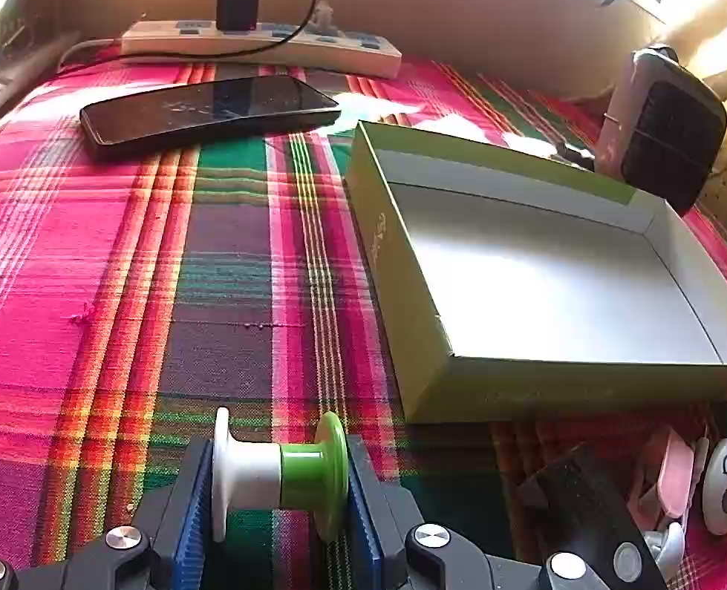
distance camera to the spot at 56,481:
10 cm.
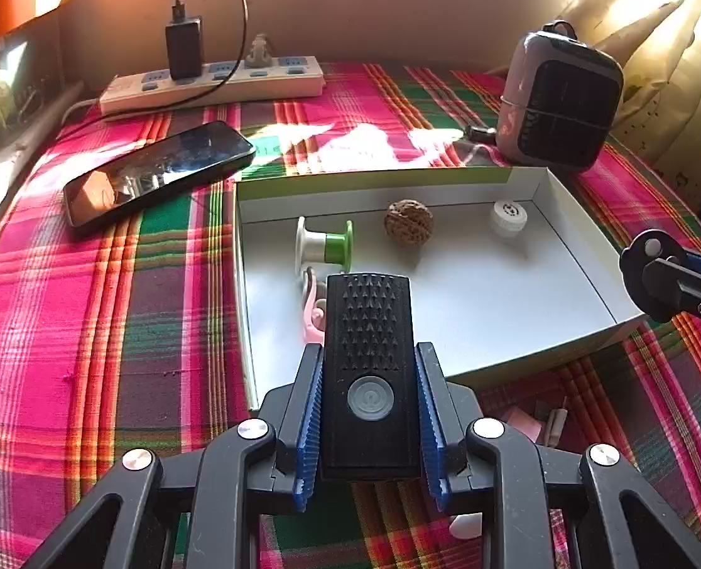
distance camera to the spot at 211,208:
26 cm.
